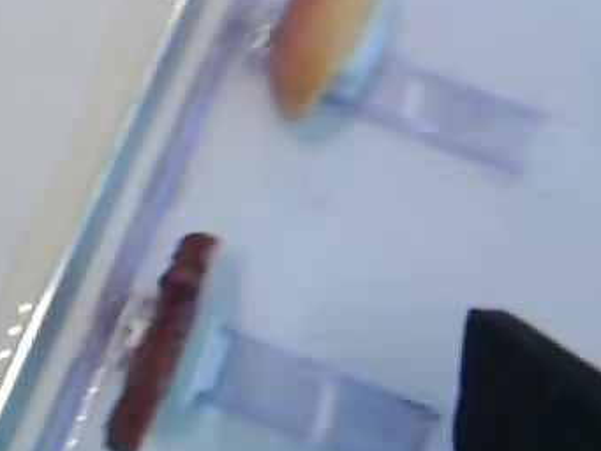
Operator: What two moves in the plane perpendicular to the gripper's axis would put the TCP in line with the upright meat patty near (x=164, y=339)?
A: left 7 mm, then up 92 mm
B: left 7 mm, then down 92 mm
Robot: B
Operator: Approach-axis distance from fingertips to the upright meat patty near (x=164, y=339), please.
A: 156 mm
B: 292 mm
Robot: A
